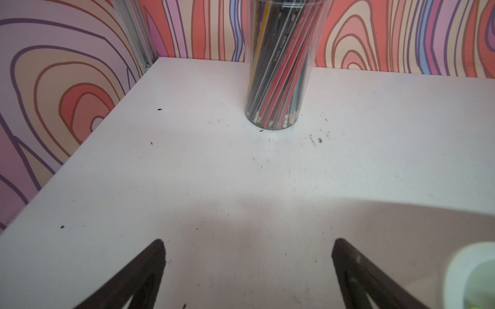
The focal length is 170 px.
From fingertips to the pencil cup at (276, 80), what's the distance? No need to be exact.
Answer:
Approx. 17 centimeters.
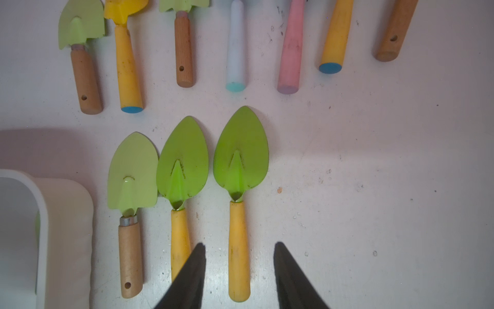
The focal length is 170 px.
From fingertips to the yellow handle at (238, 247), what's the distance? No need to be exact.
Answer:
Approx. 11 centimeters.
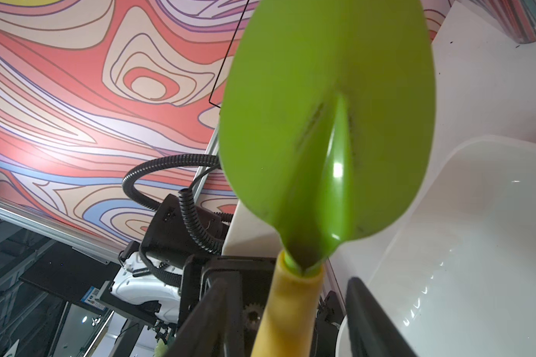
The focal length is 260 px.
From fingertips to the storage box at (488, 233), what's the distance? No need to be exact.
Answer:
Approx. 33 centimeters.
